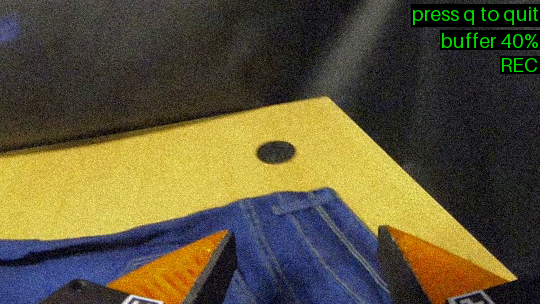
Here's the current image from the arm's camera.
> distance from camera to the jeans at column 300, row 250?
Its depth is about 267 mm.
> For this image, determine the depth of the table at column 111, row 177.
The table at column 111, row 177 sits about 403 mm away.
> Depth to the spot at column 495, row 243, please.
The camera is 539 mm from the spot at column 495, row 243.
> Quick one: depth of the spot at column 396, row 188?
Around 339 mm.
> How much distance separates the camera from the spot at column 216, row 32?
424 mm or so.
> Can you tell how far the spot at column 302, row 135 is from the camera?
Approximately 477 mm.
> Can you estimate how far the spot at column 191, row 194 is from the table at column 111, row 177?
About 150 mm.
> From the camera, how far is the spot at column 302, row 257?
260 mm.
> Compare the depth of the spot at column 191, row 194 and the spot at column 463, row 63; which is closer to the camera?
It looks like the spot at column 191, row 194 is nearer.
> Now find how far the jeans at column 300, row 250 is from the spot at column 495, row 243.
Somewhere around 632 mm.
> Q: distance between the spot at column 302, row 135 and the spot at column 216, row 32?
Around 241 mm, point to point.
